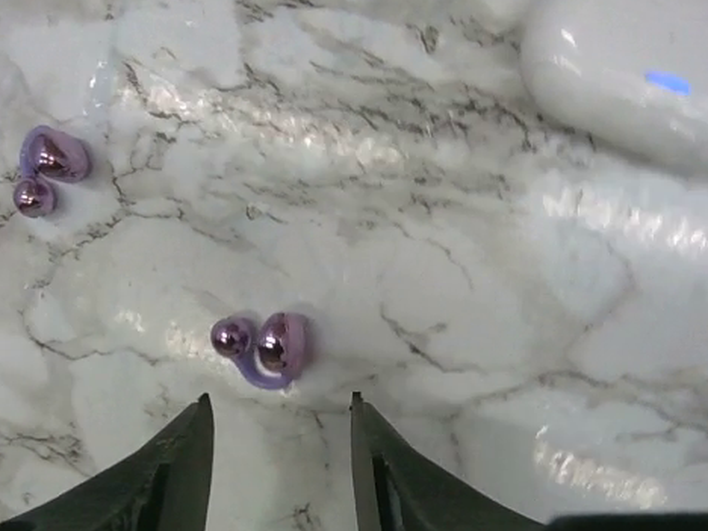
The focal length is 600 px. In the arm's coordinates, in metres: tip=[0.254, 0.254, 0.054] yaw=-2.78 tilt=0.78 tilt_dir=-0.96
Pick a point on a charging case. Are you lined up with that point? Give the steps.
Charging case: at (658, 64)
Where the gripper would land, going straight down: (316, 386)
Offset right in the image ≈ 0.086 m
Offset up in the image ≈ 0.082 m
Image right, in the arm's axes = (cos(yaw), sin(yaw)) = (cos(-2.78), sin(-2.78)) = (-0.935, -0.354)
Image up, in the arm's axes = (-sin(yaw), cos(yaw)) = (0.354, -0.935)
Move = offset right * image right + offset up * image up = 0.086 * (-0.935, -0.354) + 0.082 * (0.354, -0.935) = (-0.051, -0.107) m
New position = tip + move = (0.254, 0.254) + (-0.051, -0.107) = (0.203, 0.147) m
Length of the move = sqrt((-0.051)^2 + (-0.107)^2) = 0.119 m
Lined up (within 0.02 m)? 0.119 >= 0.02, so no
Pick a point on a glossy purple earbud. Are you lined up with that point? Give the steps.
Glossy purple earbud: at (282, 348)
Where the gripper would land, going straight down: (316, 386)
Offset right in the image ≈ -0.006 m
Offset up in the image ≈ 0.014 m
Image right, in the arm's axes = (cos(yaw), sin(yaw)) = (cos(-2.78), sin(-2.78)) = (-0.935, -0.354)
Image up, in the arm's axes = (-sin(yaw), cos(yaw)) = (0.354, -0.935)
Move = offset right * image right + offset up * image up = -0.006 * (-0.935, -0.354) + 0.014 * (0.354, -0.935) = (0.011, -0.011) m
New position = tip + move = (0.254, 0.254) + (0.011, -0.011) = (0.265, 0.243) m
Length of the move = sqrt(0.011^2 + (-0.011)^2) = 0.016 m
Lined up (within 0.02 m)? 0.016 < 0.02, so yes
